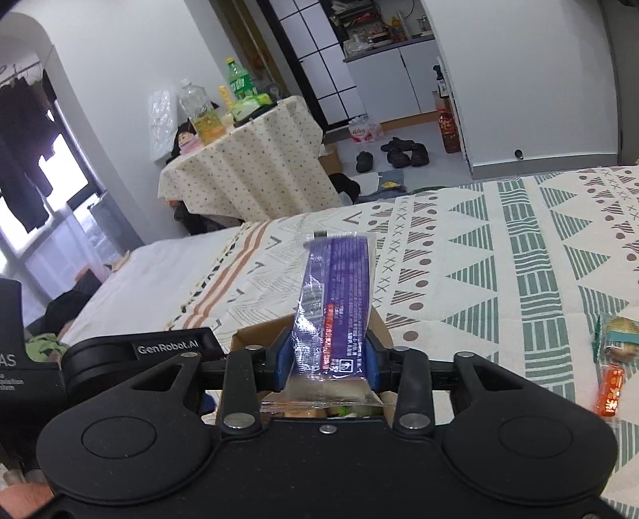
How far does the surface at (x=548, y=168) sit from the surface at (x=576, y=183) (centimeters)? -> approx 102.4 cm
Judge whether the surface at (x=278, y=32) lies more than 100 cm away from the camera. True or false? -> True.
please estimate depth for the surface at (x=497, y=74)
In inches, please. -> Its depth is about 38.4 in.
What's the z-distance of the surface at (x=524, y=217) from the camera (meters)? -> Somewhere near 0.396 m.
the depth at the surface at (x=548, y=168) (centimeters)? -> Somewhere near 111.7 cm.
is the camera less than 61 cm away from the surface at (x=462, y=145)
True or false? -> False.
